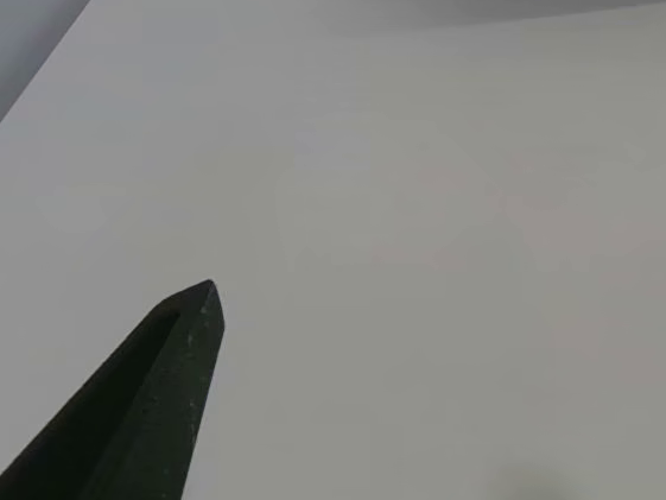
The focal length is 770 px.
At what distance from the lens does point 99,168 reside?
0.37m

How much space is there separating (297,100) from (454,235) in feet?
0.44

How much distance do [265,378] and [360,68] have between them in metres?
0.20

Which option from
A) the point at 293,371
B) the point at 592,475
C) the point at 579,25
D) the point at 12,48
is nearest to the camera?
the point at 592,475

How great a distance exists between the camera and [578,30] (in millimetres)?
382

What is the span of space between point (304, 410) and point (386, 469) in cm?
3.5

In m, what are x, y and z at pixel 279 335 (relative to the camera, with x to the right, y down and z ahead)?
(-0.017, 0.029, 0.258)

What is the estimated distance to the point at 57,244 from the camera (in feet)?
1.07

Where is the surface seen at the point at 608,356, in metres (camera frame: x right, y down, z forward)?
(0.083, 0.032, 0.219)

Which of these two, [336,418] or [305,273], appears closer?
[336,418]

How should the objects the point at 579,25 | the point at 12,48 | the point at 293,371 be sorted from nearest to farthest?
the point at 293,371 < the point at 579,25 < the point at 12,48

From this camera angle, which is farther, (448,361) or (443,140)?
(443,140)

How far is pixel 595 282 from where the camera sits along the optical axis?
9.62 inches

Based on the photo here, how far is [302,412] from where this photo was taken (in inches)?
9.02

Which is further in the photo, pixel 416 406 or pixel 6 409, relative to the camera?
pixel 6 409

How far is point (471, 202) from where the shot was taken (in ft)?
0.96

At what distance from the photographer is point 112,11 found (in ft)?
1.70

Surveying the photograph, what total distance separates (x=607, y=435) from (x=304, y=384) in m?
0.09

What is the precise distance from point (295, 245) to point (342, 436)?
0.09m

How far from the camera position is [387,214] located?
29.7 centimetres

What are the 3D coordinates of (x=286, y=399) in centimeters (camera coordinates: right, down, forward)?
(-1.3, 4.6, 23.5)

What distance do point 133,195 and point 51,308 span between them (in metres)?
0.07

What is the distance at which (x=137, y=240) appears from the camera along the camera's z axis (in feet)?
1.04
